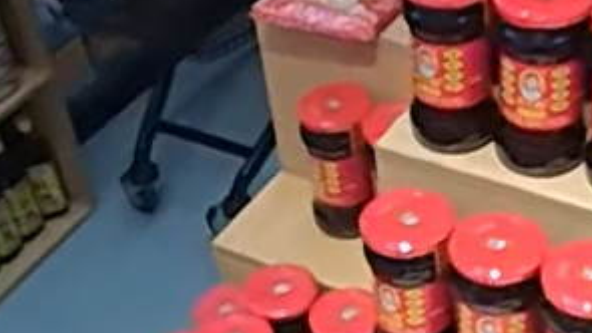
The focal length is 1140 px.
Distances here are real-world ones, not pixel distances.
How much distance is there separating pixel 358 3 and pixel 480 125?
0.246 metres

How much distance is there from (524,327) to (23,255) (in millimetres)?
1954

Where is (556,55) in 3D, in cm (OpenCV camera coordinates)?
(17.4, -7.4, 75.4)

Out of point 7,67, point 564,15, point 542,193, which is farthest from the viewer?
point 7,67

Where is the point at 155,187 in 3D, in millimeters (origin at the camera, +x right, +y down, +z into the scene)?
(-320, 48, 2634)

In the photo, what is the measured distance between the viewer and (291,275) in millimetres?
1026

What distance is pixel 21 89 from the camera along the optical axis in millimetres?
2387

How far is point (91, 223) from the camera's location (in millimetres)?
2628

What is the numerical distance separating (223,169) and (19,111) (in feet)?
1.480

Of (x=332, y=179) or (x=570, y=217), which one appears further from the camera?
(x=332, y=179)

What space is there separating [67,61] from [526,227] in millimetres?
2062

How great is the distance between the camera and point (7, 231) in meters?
2.544

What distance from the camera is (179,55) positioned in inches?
114.03

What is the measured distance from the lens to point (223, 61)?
114.37 inches

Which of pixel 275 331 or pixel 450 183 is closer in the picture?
pixel 450 183

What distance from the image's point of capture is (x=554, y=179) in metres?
0.824

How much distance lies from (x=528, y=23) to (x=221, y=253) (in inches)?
18.27

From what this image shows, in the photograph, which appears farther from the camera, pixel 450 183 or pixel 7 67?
pixel 7 67

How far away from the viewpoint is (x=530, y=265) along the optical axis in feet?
2.502

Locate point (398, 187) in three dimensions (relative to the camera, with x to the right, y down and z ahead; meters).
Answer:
(0.077, 0.016, 0.861)

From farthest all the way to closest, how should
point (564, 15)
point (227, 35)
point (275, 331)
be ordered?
point (227, 35)
point (275, 331)
point (564, 15)

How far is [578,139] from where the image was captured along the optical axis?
79.0 cm

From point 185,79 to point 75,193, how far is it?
50.3 centimetres
